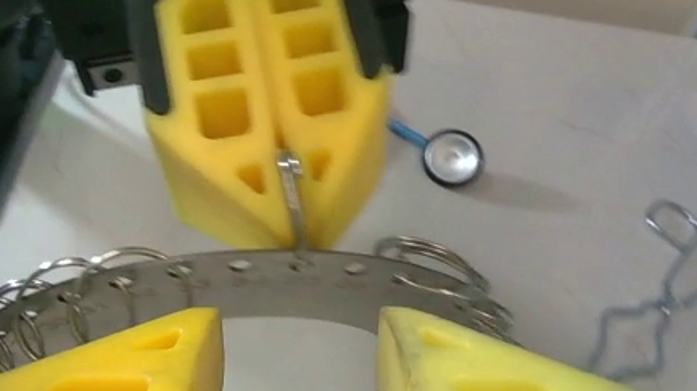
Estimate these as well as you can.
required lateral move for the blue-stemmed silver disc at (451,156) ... Right
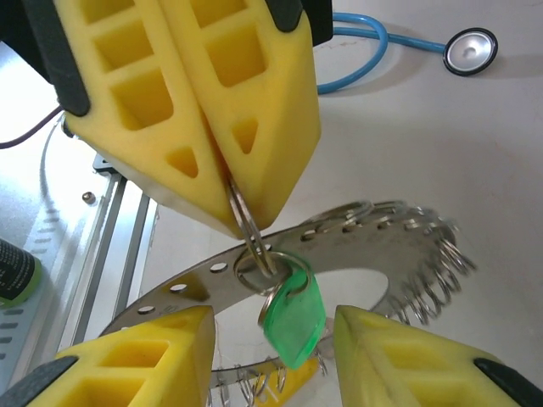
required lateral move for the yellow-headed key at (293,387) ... Right
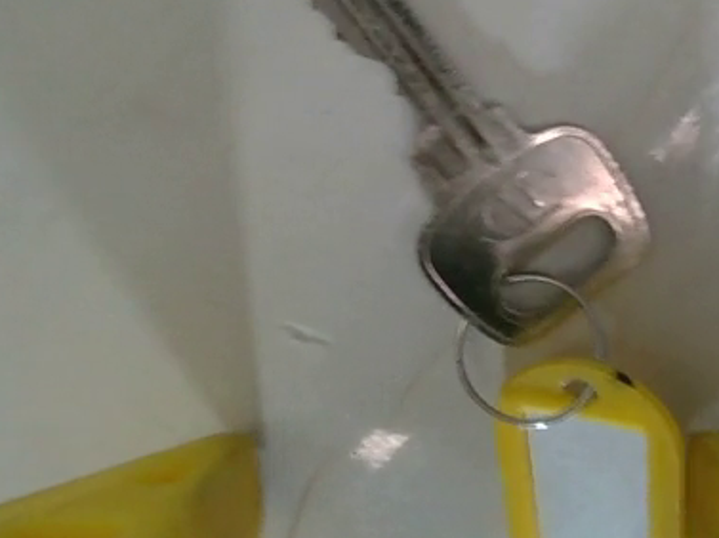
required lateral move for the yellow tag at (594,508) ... Right
